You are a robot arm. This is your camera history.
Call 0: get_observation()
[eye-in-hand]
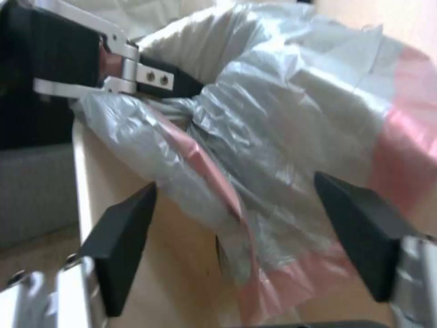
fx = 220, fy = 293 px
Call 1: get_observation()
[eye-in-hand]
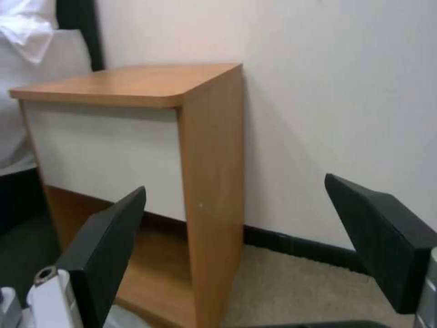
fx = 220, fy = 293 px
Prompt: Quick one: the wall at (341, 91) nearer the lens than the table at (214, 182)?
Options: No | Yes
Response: No

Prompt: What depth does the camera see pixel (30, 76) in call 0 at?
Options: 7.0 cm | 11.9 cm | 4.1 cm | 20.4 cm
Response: 11.9 cm

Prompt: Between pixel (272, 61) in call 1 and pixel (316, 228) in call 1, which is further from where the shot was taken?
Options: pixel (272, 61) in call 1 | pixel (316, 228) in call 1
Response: pixel (316, 228) in call 1

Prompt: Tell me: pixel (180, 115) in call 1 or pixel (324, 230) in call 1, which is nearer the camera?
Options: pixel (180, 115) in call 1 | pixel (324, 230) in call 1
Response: pixel (180, 115) in call 1

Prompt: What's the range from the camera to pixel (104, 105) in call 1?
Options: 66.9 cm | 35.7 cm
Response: 35.7 cm

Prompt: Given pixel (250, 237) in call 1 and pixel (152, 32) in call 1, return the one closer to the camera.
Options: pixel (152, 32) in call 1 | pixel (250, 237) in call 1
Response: pixel (152, 32) in call 1

